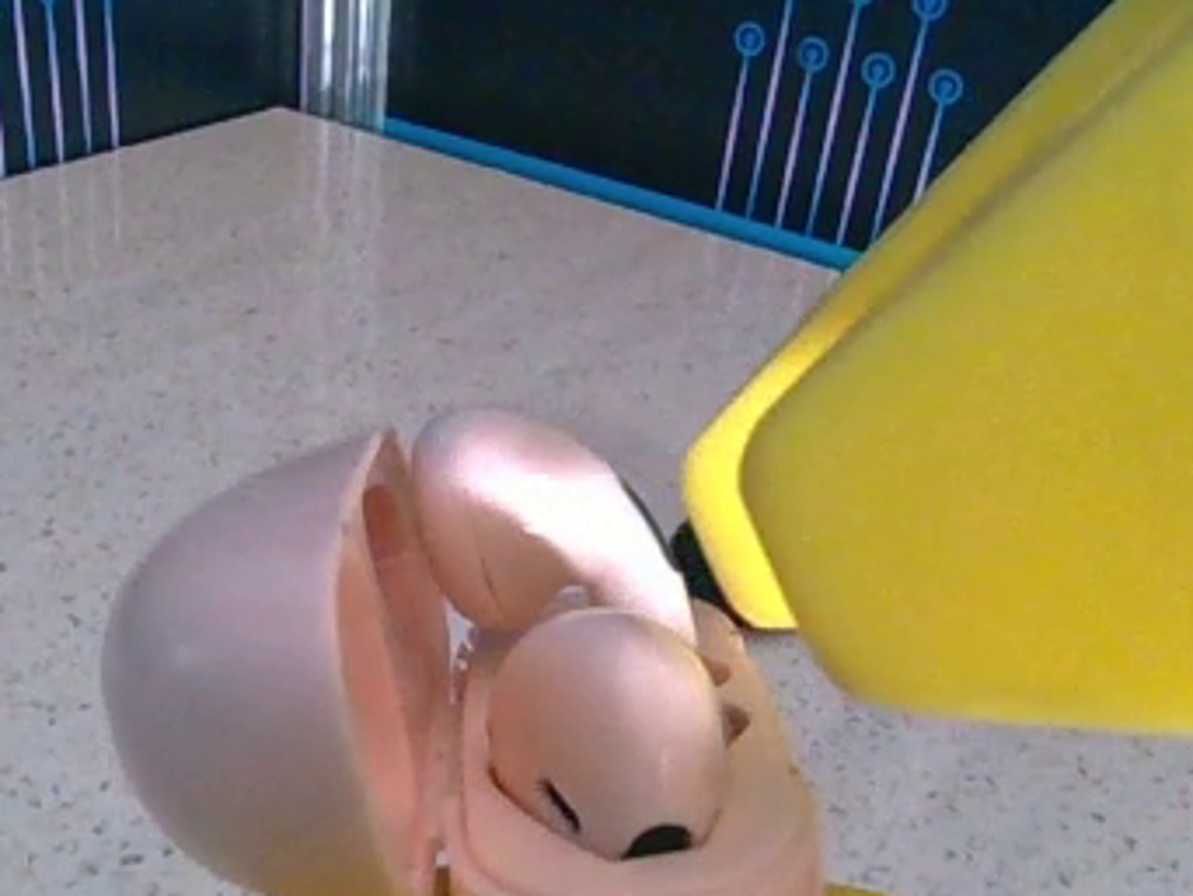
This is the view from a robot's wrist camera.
[request] If the aim is to nudge the earbud seen at <605, 726> so it ends up further from the lid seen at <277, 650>, should the gripper contact the earbud seen at <605, 726> on its right or left side from the camera's perspective?
[reply] left
[request] Would turning the camera left reduce the error in centring the lid?
[reply] yes
[request] Looking at a transparency of this image from its reverse side, is the pink charging case seen at <294, 716> to the right or left?
[reply] right
[request] Pushing the pink charging case seen at <294, 716> rightward: does that bring it nearer the image centre?
[reply] yes
